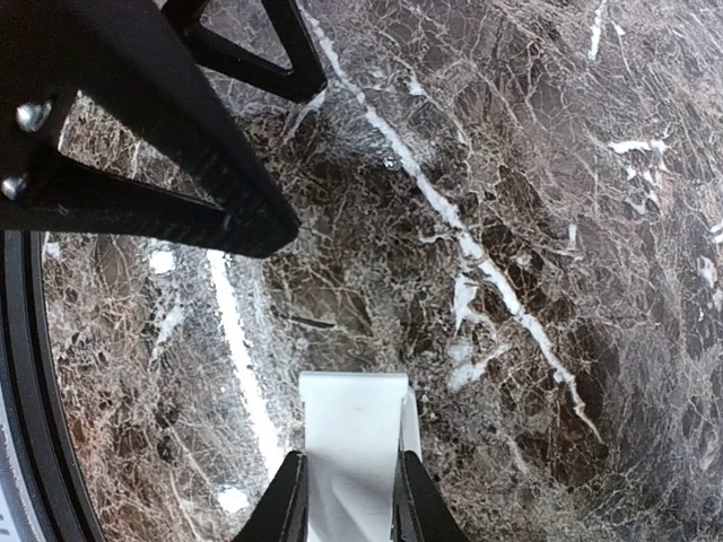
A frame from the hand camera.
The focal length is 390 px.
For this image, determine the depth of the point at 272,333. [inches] roughly 5.9 in
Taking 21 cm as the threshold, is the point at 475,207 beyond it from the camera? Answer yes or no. no
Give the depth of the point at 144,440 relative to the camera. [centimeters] roughly 14.8 cm
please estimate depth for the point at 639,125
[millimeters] roughly 148 mm
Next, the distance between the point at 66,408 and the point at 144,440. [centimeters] roughly 5.4 cm
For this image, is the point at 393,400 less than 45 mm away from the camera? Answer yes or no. no
